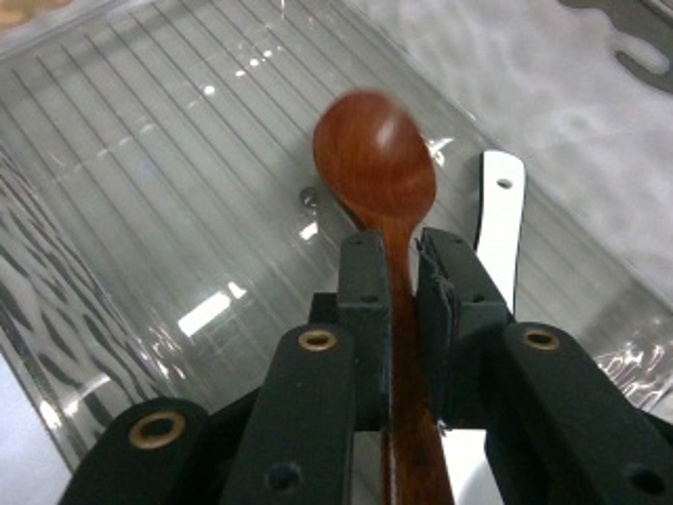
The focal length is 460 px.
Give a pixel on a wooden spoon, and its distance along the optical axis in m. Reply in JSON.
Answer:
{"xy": [377, 158], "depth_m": 0.124}

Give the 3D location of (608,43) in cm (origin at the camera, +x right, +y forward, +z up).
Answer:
(7.6, 12.3, 5.8)

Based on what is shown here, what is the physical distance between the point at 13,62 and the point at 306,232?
0.139 metres

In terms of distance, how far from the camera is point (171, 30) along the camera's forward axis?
0.640ft

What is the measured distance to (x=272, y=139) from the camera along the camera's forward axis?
17.6cm

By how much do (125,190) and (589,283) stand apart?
0.171 m

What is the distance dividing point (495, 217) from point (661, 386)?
7.9cm

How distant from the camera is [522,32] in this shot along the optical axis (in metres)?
0.143

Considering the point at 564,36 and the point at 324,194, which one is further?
the point at 324,194

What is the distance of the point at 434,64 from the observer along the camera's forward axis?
183mm

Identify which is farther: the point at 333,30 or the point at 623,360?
the point at 333,30

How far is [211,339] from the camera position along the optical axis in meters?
0.149

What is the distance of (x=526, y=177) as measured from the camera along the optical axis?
0.173 m

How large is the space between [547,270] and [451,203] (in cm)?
4.2

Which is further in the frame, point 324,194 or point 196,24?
point 196,24

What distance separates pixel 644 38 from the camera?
0.115m

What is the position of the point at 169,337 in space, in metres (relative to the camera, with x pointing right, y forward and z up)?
(-0.054, 0.149, -0.027)

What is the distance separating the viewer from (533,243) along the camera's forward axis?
6.46 inches
